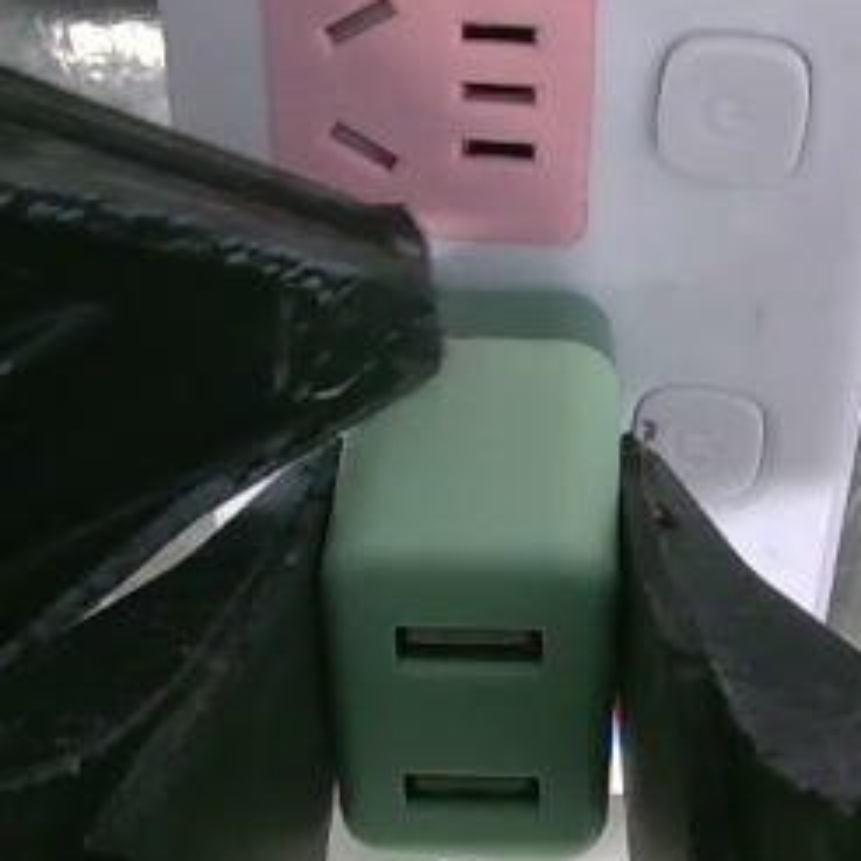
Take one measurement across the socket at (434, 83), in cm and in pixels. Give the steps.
True size ≈ 3.3 cm
Endpoints: (268, 76), (590, 91)
Apparent size = √((590 − 268)² + (91 − 76)²) = 322 px
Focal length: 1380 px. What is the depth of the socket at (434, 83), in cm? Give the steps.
Distance = focal length × true size ÷ apparent size = 1380 × 3.3 ÷ 322 = 14.1 cm
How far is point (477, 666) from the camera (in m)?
0.118
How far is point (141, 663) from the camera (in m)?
0.088
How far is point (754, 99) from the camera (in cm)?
13.7
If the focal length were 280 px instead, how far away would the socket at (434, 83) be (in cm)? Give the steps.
Distance = focal length × true size ÷ apparent size = 280 × 3.3 ÷ 322 = 2.9 cm
